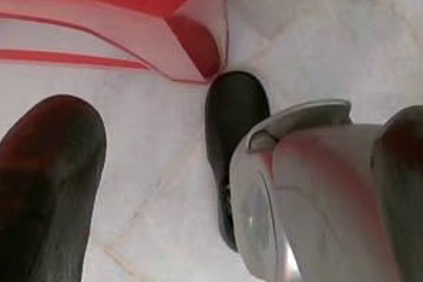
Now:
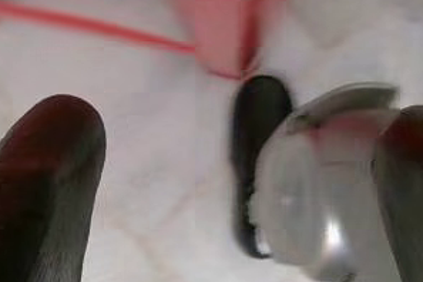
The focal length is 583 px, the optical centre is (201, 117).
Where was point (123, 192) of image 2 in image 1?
hidden
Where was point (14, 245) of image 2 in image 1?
on the gripper
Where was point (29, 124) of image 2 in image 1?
on the gripper
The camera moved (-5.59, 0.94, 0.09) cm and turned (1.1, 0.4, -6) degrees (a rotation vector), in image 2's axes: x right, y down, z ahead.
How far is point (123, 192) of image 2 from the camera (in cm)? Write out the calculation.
Match in image 1: hidden, so can't triangulate
Depth ≈ 63.3 cm
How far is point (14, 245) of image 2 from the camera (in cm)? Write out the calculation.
Match in image 1: it moves with the camera, so can't triangulate
Depth ≈ 6.3 cm
